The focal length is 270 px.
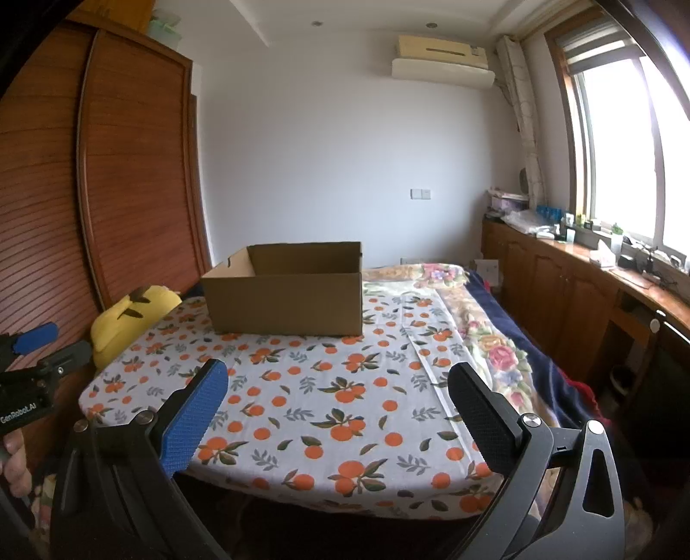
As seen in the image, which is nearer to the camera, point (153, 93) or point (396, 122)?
point (153, 93)

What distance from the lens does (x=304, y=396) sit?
34.2 cm

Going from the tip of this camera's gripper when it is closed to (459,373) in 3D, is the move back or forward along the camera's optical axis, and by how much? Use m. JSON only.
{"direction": "back", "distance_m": 0.032}

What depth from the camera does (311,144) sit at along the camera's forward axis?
6.429 ft

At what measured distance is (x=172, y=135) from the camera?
970 millimetres

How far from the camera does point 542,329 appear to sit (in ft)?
4.16

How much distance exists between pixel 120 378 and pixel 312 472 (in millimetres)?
387

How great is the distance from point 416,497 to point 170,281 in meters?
1.26

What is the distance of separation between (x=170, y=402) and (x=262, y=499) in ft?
0.85

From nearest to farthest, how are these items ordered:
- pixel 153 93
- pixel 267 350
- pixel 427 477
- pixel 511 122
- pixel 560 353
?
pixel 427 477
pixel 267 350
pixel 153 93
pixel 560 353
pixel 511 122

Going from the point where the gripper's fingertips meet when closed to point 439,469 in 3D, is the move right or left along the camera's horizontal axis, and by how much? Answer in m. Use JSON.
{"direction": "right", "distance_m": 0.106}

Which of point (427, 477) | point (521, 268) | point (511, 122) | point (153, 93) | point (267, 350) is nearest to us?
point (427, 477)

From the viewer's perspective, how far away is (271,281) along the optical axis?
1.452 feet

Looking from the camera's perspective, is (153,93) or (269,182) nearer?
(153,93)

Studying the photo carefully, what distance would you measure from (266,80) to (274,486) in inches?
101.56

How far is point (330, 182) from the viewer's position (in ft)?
6.80

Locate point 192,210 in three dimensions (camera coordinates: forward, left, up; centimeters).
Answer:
(123.2, 78.1, 39.9)

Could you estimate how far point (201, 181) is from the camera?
2.12 m

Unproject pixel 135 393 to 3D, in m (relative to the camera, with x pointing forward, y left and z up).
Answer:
(0.314, 0.333, -0.177)

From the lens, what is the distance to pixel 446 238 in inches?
85.01

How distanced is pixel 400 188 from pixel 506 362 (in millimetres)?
1698

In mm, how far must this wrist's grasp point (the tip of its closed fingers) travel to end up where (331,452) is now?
195

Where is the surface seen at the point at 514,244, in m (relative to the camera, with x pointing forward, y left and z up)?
(1.572, -1.253, 0.287)

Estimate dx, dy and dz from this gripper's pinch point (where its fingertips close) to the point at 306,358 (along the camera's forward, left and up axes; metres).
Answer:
(0.295, 0.052, -0.084)

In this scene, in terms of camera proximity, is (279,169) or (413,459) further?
(279,169)

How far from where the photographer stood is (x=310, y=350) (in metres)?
0.45

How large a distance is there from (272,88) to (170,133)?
1287mm
